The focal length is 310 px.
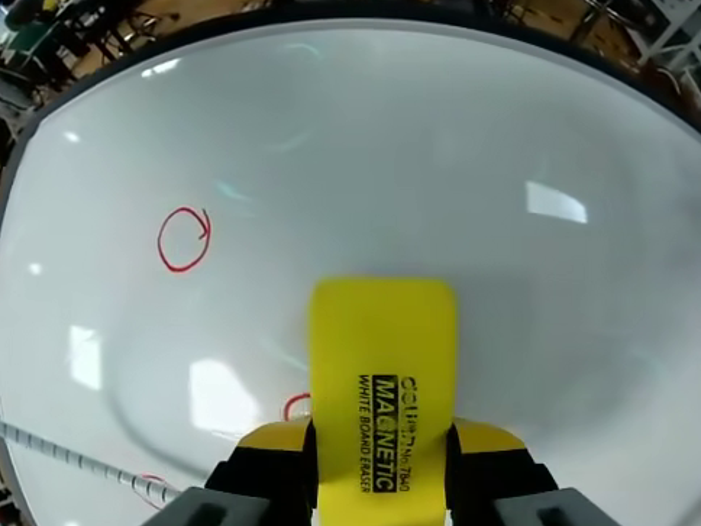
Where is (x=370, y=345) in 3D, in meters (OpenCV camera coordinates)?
(0.006, 0.025, 0.089)

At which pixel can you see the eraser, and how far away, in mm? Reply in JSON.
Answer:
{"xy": [381, 405], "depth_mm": 84}

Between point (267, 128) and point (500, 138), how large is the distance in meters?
0.119

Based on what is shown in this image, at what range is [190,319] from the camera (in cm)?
13.1

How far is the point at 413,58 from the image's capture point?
0.147 metres

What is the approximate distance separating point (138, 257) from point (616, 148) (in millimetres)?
289

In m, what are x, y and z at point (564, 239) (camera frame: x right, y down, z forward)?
(0.101, -0.013, 0.120)

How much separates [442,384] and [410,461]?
1.07 inches

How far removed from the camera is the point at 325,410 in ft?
0.281

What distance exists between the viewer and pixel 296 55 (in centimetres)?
15.6

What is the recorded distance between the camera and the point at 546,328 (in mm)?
114

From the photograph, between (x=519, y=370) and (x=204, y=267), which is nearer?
(x=519, y=370)

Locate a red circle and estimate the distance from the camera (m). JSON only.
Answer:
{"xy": [183, 239], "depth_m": 0.139}

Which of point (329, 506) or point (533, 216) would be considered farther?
point (533, 216)

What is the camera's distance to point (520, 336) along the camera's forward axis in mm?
114

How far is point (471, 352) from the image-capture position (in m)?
0.116

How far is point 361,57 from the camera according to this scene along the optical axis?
150mm

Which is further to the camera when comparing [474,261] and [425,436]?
[474,261]

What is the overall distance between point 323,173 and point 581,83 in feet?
0.611
